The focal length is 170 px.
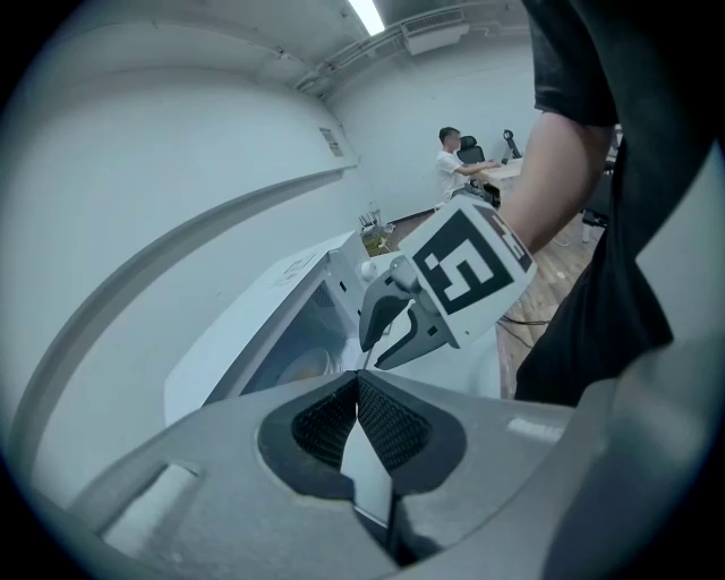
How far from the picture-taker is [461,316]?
10.4cm

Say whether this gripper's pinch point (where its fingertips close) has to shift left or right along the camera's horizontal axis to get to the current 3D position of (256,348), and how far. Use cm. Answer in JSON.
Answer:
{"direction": "left", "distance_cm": 13.2}

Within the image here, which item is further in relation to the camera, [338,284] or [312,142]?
[312,142]

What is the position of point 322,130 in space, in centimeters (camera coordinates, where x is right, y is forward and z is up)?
(-59.5, 215.7, 254.6)

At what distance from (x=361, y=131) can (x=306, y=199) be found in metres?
2.21

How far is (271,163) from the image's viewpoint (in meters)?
1.32

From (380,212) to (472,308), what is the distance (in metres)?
3.83

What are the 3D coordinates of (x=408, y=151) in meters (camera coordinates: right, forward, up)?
(0.912, 2.621, 2.548)

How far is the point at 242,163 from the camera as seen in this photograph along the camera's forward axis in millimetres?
1073

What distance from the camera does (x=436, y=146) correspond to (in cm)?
241.7

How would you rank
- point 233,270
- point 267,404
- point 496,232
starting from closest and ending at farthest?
point 267,404 → point 496,232 → point 233,270

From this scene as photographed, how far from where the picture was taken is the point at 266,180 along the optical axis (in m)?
1.28

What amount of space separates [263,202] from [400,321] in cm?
162.5

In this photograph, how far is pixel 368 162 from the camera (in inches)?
116.56

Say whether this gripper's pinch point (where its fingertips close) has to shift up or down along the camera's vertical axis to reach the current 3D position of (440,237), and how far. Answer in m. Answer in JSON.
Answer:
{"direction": "up", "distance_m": 0.087}

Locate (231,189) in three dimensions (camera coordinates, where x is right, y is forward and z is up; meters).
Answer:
(-0.956, 1.005, 0.740)

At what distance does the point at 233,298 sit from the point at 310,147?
6.956 ft

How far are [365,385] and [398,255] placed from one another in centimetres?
69.3

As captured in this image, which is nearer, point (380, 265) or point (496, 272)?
point (496, 272)

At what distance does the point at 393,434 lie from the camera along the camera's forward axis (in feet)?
0.21

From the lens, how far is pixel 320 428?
64 millimetres

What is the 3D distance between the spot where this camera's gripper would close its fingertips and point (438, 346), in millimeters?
79

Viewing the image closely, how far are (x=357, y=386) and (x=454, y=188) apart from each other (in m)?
2.40

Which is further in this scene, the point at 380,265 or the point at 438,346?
the point at 380,265

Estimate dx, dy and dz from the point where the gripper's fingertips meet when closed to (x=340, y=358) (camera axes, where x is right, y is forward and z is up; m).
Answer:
(-0.050, 0.254, -0.103)

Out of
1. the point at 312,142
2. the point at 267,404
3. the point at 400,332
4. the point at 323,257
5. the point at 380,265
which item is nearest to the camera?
the point at 267,404

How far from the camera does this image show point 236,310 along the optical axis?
303mm
